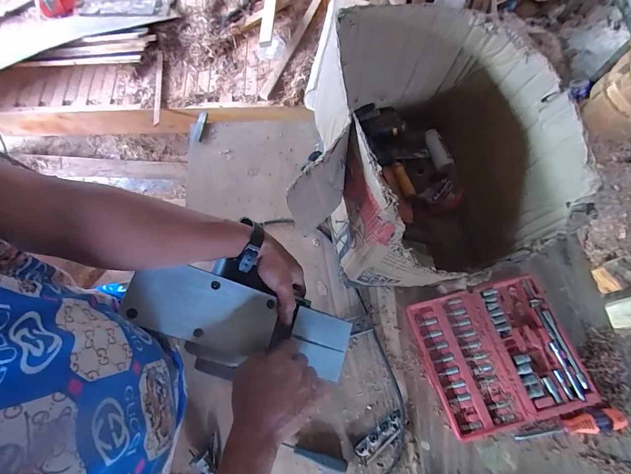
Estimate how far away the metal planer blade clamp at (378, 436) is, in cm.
57.7
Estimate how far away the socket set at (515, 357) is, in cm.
60.9
